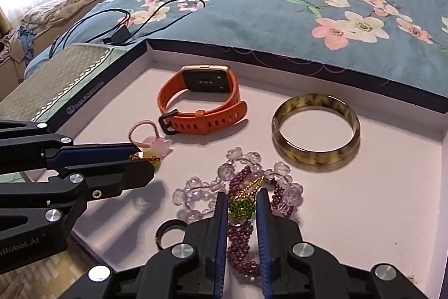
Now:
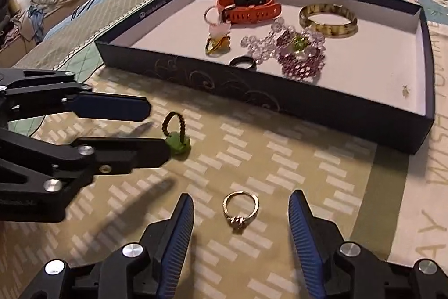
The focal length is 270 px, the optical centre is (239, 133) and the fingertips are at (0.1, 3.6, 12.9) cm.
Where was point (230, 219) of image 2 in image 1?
out of view
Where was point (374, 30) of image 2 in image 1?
[385, 138]
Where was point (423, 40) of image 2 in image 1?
out of view
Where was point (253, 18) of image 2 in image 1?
[204, 129]
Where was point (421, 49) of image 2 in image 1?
out of view
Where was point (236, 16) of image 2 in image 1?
[180, 125]
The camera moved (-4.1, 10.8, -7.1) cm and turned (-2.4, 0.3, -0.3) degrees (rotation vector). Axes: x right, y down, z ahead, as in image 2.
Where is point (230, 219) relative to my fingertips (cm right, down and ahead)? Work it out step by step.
In image 1: out of view, so can't triangulate
Estimated depth ≈ 13.5 cm
Right of the camera ≈ -0.5 cm
Down from the camera ≈ 4.5 cm
From the fingertips = (right, down, depth) − fingertips = (-0.5, 4.5, 13.5) − (0.1, 3.6, 12.9) = (-0.6, 0.9, 0.6) cm
If I closed now, would that point be between the fingertips? yes
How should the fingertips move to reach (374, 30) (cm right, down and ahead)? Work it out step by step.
In image 1: (385, 138)
Lens distortion: too large to triangulate
Estimated depth ≈ 24.3 cm
Right of the camera ≈ 14.2 cm
Down from the camera ≈ -10.9 cm
From the fingertips = (right, down, depth) − fingertips = (14.2, -10.9, 24.3) − (0.1, 3.6, 12.9) = (14.1, -14.5, 11.4) cm
If I closed now, would that point be between the fingertips? no
